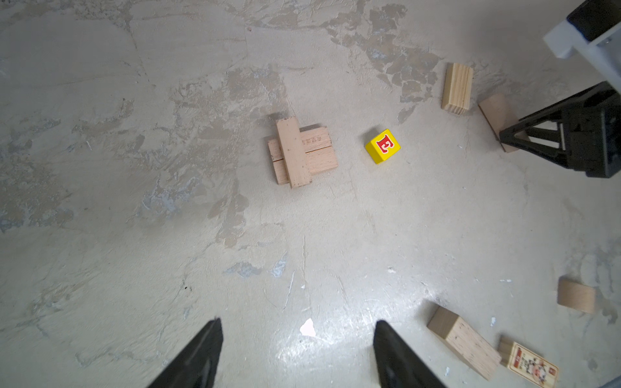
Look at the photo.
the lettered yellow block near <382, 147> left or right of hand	Right.
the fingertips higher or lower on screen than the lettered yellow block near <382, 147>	Lower.
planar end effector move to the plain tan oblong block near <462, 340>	Right by 0.18 m and down by 0.15 m.
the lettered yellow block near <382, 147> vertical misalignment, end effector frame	Up by 0.01 m.
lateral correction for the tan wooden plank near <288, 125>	Left by 0.01 m.
